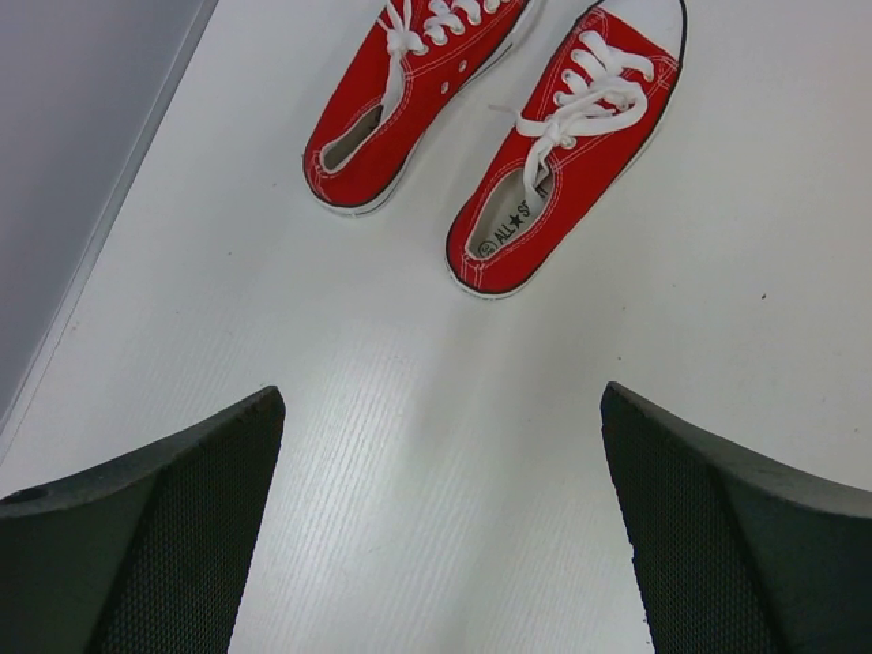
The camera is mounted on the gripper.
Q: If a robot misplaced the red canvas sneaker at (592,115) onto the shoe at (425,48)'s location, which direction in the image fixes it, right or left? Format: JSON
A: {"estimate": "right"}
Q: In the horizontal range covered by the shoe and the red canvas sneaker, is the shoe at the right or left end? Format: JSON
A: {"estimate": "left"}
